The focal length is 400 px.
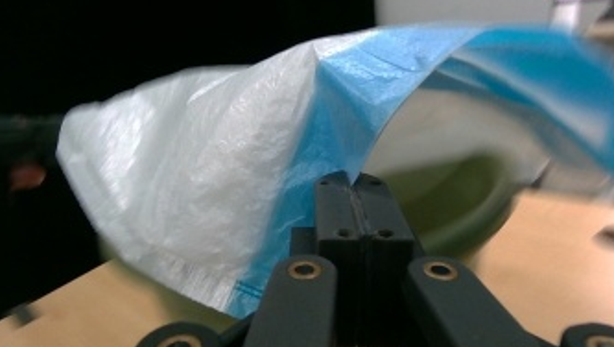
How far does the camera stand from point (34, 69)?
101.6 centimetres

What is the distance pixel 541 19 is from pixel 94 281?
174.3 centimetres

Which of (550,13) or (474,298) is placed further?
(550,13)

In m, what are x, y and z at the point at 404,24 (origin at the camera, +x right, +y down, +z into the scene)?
(0.457, -0.693, 1.876)

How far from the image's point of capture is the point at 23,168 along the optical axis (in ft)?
0.720

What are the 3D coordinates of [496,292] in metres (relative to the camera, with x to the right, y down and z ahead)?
(0.188, 0.118, 0.390)

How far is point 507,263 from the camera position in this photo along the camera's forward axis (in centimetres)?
43.0

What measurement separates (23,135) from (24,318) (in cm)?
35.2

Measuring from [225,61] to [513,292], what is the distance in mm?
1293

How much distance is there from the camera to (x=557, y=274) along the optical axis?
0.403m

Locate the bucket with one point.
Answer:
[465,191]

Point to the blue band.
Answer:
(520, 72)

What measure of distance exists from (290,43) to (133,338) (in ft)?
4.508

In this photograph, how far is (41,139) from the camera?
211 mm

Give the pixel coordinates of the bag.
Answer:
(200, 163)

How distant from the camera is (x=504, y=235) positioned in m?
0.479

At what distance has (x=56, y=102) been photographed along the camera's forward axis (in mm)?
1070

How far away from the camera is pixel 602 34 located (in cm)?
126.5

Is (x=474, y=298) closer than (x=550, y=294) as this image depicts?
Yes

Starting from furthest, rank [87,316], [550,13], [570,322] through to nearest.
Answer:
[550,13]
[87,316]
[570,322]
